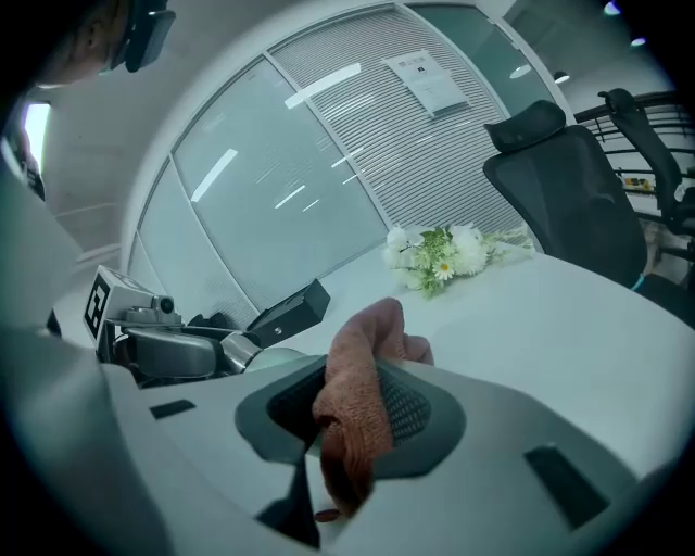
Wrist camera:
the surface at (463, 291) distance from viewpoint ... 21 cm
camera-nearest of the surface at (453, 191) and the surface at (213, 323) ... the surface at (453, 191)
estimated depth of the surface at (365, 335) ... 10 cm
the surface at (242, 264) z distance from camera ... 101 cm
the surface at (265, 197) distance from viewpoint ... 86 cm
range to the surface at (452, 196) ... 79 cm
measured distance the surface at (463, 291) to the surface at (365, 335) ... 18 cm
